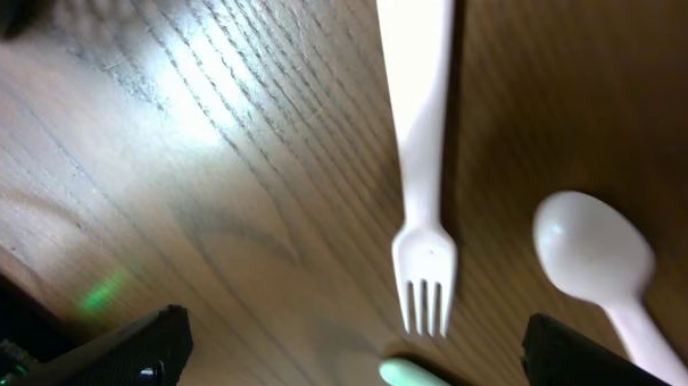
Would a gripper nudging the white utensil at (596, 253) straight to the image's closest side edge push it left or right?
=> right
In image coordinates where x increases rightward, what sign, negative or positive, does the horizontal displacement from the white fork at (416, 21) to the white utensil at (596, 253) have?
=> positive
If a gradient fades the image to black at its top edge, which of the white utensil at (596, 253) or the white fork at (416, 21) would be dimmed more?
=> the white fork
